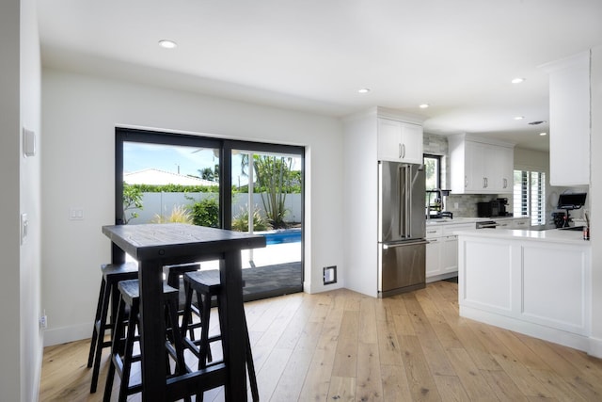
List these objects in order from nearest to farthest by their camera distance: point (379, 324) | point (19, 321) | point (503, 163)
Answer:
point (19, 321) < point (379, 324) < point (503, 163)

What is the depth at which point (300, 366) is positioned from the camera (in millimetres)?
2596

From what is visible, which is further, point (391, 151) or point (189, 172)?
point (391, 151)

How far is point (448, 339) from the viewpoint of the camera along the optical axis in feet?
10.1

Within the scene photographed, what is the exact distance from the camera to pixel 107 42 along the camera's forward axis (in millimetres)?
2551

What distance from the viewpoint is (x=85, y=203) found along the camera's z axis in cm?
313

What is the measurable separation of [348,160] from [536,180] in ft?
19.7

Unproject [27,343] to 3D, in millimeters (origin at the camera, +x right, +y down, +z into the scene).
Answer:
(-1338, 695, 1662)

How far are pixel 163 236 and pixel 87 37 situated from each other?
1758mm

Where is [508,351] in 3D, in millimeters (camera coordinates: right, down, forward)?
(1721, 1249, 2816)

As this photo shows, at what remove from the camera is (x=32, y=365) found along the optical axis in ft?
6.19

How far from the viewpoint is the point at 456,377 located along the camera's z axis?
2.41 meters

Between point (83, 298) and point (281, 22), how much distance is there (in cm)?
293

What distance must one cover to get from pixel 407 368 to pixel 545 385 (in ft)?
2.90

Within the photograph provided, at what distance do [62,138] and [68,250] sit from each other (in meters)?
1.00

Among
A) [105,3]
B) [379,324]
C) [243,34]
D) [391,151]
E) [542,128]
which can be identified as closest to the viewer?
[105,3]

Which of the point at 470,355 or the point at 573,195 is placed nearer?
the point at 470,355

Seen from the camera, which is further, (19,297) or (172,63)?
(172,63)

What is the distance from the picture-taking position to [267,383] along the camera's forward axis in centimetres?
236

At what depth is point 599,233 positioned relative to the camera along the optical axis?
2648 mm

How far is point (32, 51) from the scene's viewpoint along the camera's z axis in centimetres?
195

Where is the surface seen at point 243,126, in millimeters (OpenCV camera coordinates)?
(-691, -888, 4055)

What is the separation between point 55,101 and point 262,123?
2.08 meters
